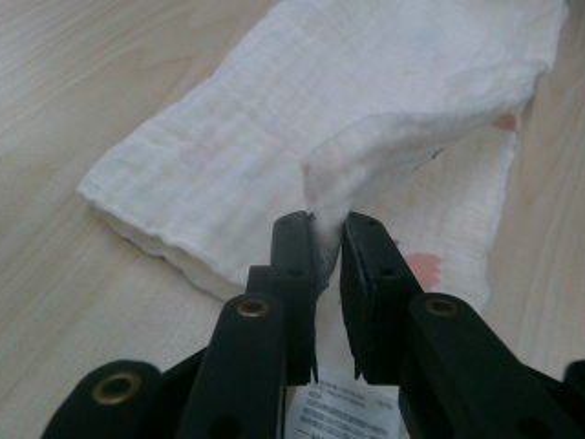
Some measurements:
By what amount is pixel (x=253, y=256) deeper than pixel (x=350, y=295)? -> 0.044 m.
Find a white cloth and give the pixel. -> (x=339, y=101)
